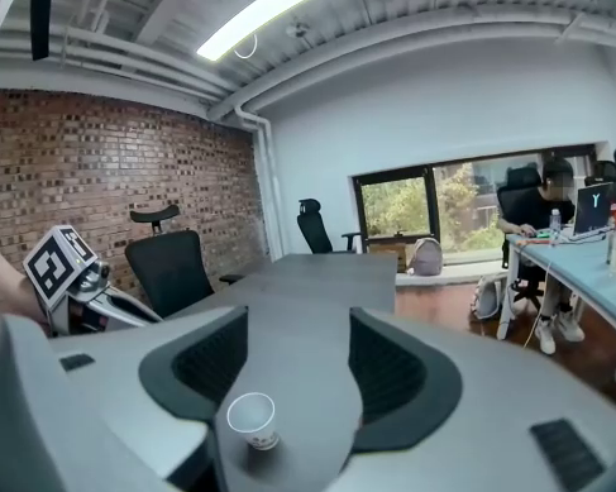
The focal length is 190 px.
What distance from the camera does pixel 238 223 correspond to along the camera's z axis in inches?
92.42

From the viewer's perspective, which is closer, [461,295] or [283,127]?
[461,295]

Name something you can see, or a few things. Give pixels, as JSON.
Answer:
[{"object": "cup", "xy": [251, 421]}]

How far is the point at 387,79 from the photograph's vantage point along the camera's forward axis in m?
1.52

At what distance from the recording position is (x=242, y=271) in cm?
240.5

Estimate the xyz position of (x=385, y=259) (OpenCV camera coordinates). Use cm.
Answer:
(42.3, 8.4, 102.3)

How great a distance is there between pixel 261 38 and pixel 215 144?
4.348 ft

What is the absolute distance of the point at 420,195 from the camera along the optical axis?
1.99 metres

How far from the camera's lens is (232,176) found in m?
2.22

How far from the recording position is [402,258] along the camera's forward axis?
214.9 cm

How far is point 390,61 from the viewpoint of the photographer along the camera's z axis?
1430 mm

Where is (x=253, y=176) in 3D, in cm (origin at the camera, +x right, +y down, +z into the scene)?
(-79.5, -99.9, 257.2)

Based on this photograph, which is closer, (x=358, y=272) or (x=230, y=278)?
(x=358, y=272)

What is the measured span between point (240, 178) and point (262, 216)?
0.65m

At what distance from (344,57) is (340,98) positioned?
1.876ft

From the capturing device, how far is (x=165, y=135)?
4.581 feet

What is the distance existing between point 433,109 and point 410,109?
0.807 feet

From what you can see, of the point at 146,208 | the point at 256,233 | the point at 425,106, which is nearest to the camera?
the point at 146,208
